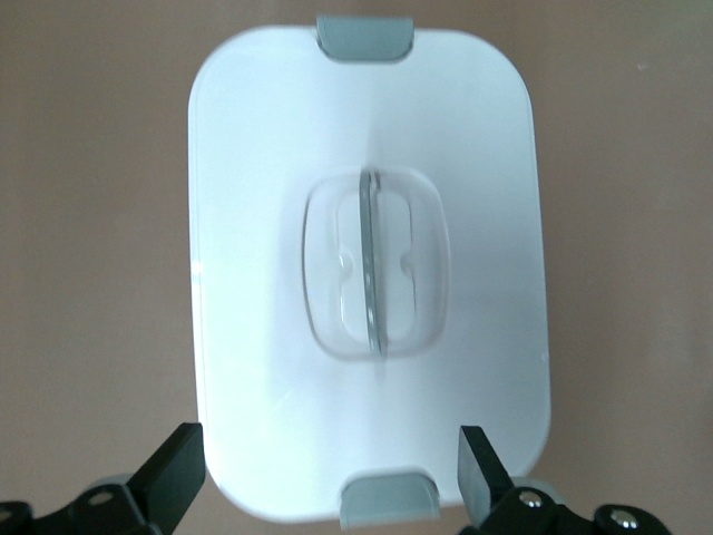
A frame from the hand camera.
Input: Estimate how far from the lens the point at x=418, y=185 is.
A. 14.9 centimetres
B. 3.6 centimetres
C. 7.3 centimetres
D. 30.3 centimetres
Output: D
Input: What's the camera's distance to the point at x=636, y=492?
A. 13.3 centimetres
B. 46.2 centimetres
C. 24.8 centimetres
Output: B
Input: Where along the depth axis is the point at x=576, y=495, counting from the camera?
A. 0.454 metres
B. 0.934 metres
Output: A
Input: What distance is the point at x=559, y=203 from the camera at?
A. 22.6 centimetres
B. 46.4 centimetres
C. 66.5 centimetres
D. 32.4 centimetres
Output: B
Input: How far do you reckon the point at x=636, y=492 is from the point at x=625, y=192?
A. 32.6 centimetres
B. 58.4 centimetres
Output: A
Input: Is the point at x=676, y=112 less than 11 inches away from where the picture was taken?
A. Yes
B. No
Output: B
